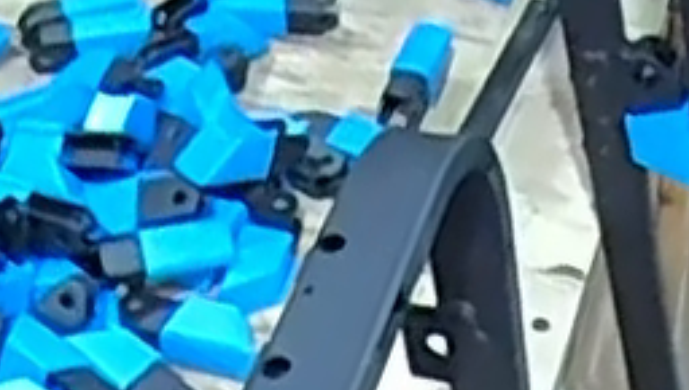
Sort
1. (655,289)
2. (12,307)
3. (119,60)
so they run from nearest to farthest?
1. (12,307)
2. (655,289)
3. (119,60)

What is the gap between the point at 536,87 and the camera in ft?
3.489

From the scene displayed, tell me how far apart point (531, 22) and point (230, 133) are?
0.922 ft

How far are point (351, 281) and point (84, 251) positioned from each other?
0.454 metres

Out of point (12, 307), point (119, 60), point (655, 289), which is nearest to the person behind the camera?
point (12, 307)

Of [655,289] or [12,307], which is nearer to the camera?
[12,307]

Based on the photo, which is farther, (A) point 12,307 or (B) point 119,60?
(B) point 119,60

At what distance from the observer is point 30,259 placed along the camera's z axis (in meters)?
0.857

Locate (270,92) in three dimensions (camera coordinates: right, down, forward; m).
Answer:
(-0.051, -0.070, 1.083)

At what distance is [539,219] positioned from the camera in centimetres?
96.7

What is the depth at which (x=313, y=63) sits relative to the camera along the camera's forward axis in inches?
43.71

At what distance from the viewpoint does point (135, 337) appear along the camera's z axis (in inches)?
32.73

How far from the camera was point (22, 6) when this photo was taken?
121.7 cm

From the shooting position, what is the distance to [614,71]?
0.849 meters

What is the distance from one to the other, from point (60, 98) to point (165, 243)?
17.3 cm

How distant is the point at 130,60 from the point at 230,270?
24.2 centimetres

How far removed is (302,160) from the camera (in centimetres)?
96.5

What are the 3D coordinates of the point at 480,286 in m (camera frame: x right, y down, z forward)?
(0.051, 0.034, 0.590)

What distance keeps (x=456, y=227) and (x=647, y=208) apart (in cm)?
36.3

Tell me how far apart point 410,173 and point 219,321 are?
1.349 feet

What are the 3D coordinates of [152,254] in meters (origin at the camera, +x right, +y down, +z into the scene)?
(-0.109, 0.033, 0.890)

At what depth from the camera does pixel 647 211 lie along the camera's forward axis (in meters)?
0.908
